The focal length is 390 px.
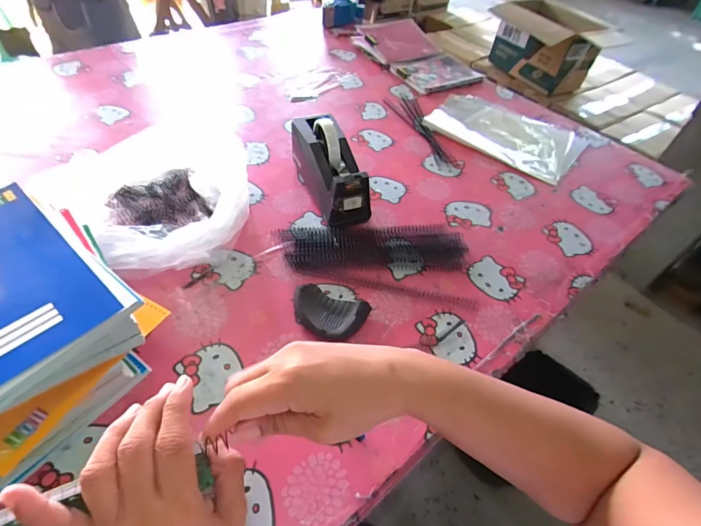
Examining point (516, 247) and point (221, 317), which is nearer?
point (221, 317)

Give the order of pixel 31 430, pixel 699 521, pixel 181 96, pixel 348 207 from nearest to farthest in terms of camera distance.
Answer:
pixel 699 521 → pixel 31 430 → pixel 348 207 → pixel 181 96

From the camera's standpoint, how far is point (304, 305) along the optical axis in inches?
20.16

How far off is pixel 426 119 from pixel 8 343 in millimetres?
819

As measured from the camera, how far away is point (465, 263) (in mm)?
602

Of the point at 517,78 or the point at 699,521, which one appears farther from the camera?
the point at 517,78

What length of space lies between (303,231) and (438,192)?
27.1 centimetres

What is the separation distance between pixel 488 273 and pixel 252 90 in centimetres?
70.4

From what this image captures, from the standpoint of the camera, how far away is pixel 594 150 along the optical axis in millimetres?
857

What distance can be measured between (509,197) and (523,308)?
25.7 centimetres

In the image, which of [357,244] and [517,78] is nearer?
[357,244]

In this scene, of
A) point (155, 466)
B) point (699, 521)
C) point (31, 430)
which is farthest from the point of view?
point (31, 430)

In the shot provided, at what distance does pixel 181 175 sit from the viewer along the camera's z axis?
2.221 feet

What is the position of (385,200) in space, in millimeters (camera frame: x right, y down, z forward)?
(63, -113, 702)

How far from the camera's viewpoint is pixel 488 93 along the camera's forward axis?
101.2 centimetres

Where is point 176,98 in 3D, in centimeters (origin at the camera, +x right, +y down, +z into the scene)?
(-39.1, -37.0, 86.8)

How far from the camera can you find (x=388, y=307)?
549mm

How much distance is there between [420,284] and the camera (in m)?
0.575

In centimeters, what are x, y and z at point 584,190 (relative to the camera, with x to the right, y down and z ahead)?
(45.1, -14.1, 74.7)

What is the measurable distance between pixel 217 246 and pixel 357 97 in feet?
1.869

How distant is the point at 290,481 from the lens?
402 mm

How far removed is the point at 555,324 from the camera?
1.354 metres

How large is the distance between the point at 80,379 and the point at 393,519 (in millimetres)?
983
